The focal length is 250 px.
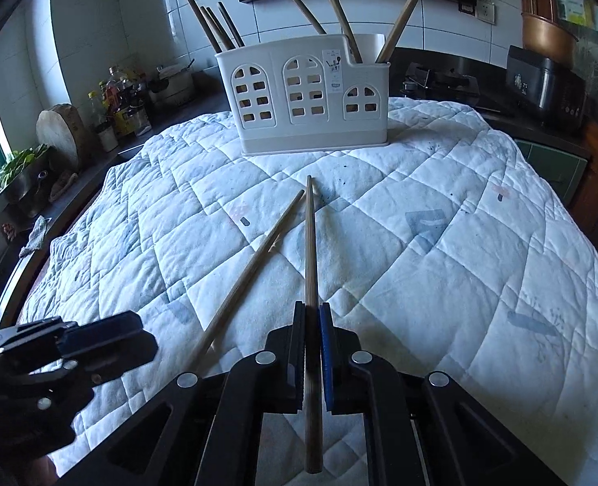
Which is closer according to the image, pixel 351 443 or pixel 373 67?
pixel 351 443

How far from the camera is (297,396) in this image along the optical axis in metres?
0.07

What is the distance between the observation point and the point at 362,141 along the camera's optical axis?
0.929ft

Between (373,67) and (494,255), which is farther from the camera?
(373,67)

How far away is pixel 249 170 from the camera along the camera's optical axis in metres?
0.28

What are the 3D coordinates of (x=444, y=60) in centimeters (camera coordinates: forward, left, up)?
(68.1, -57.5, 74.2)

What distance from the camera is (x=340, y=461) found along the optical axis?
0.09 m

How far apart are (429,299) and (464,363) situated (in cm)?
4.8

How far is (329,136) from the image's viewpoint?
282 millimetres

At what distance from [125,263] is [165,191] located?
12.0 cm

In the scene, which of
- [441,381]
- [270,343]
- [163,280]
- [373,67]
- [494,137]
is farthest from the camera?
[494,137]

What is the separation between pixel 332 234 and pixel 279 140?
163mm

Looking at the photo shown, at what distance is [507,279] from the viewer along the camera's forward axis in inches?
5.34

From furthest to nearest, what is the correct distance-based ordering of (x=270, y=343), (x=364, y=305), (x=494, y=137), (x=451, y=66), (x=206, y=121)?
(x=451, y=66)
(x=206, y=121)
(x=494, y=137)
(x=364, y=305)
(x=270, y=343)

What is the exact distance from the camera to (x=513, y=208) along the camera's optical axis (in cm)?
18.1

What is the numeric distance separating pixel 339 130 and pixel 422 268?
19.5cm

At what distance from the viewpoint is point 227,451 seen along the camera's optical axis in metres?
0.04

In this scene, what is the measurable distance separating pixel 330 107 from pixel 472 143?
0.21 m

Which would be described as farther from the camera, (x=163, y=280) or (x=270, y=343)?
(x=163, y=280)

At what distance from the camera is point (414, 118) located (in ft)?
1.13

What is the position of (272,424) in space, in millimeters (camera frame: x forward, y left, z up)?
(105, 15, -94)

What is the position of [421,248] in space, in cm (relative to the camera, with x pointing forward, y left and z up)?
(17.0, -9.0, -0.4)

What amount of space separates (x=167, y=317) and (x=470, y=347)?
0.20 metres
